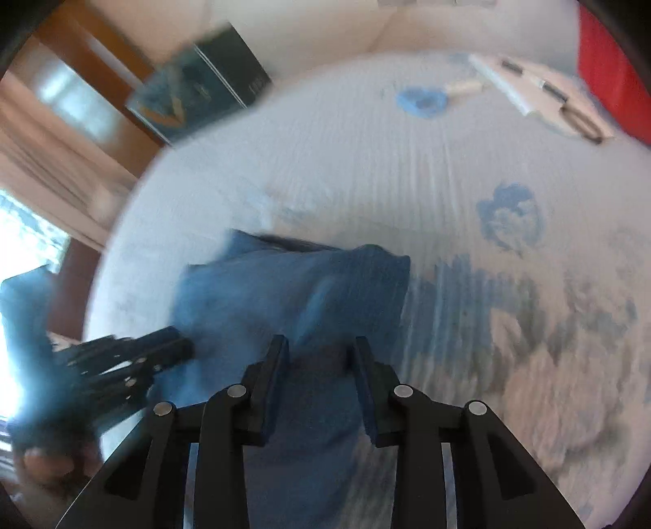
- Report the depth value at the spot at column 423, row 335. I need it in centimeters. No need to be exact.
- Approximately 17 cm
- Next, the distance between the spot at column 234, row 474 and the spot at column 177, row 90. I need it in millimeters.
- Approximately 566 mm
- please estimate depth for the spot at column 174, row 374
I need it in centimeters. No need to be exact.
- Approximately 15 cm
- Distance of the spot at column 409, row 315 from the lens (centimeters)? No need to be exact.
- Approximately 17 cm
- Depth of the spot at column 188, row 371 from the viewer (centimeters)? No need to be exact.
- Approximately 14 cm
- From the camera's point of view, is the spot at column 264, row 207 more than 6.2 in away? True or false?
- True
